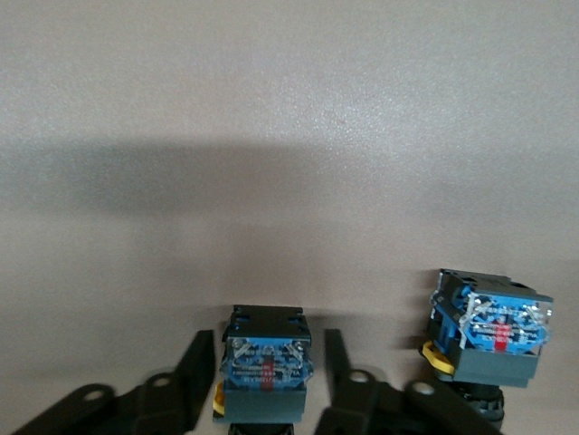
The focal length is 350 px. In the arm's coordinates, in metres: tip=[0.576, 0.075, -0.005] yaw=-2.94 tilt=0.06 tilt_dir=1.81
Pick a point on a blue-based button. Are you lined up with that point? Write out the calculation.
Blue-based button: pixel (268, 366)
Spot straight below the gripper: (268, 346)
Gap right in the image ≈ 0.001 m
Gap up in the image ≈ 0.007 m (as if seen from straight overhead; perspective puts the point's pixel below the landing spot)
Image right, in the arm's axes = (cos(yaw), sin(yaw)) = (cos(-2.94), sin(-2.94)) = (-0.980, -0.200)
Image up, in the arm's axes = (-sin(yaw), cos(yaw)) = (0.200, -0.980)
Move = gap right × image right + gap up × image up = 0.001 × (-0.980, -0.200) + 0.007 × (0.200, -0.980) = (0.000, -0.007) m
Target = tip + move = (0.576, 0.075) + (0.000, -0.007) = (0.576, 0.068) m
Length of the move = √(0.000² + (-0.007)²) = 0.007 m
Lined up (within 0.02 m)? 0.007 < 0.02, so yes
